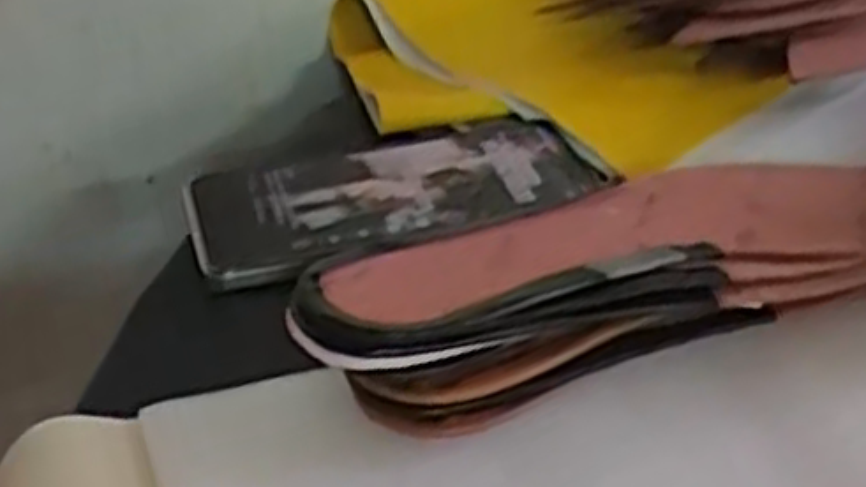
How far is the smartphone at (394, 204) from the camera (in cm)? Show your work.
Edges: (194, 251), (592, 166)
Real size across the line of sight ~ 16.9 cm
Apparent size = sqrt((592 - 194)**2 + (251 - 166)**2) = 407 px
Focal length ~ 1180 px
Distance = focal length * real size / apparent size = 1180 * 16.9 / 407 = 49.0 cm
